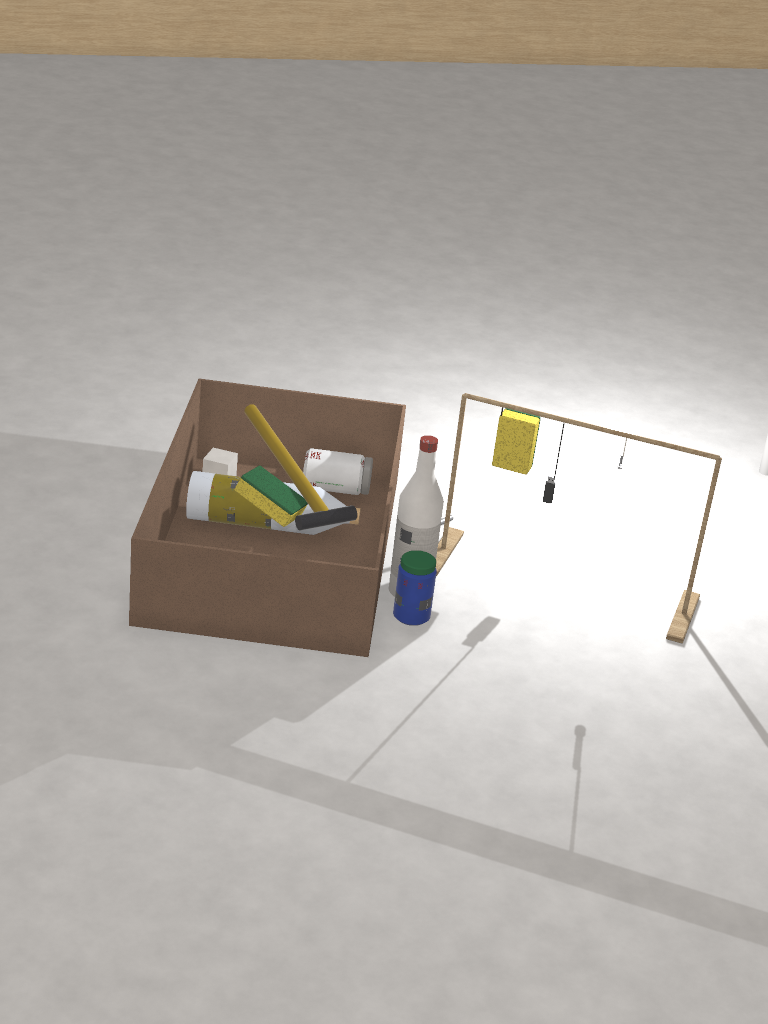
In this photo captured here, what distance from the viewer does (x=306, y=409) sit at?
3232 millimetres

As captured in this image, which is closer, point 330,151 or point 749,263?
point 749,263

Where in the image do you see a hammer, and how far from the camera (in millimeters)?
(300, 481), 3026 millimeters

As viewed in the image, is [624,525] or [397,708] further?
[624,525]

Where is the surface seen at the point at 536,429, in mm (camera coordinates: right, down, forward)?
(264, -143, 2921)

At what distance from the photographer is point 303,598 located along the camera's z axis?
273.6 centimetres

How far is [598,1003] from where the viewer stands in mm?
2172

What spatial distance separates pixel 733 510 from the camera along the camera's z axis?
3.338m

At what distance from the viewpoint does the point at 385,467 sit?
3280 mm

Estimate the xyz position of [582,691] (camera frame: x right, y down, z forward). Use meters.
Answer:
(0.324, 0.293, 2.760)

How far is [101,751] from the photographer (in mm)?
2507

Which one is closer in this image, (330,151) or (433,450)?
(433,450)

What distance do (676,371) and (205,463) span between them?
124.1cm

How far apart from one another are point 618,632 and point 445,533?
36.7 cm

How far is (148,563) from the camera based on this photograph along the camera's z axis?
8.950 feet

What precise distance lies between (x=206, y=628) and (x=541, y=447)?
3.261ft

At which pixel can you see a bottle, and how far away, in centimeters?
(418, 510), 284.6 centimeters

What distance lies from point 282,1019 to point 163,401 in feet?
5.504

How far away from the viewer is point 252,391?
3.223 m
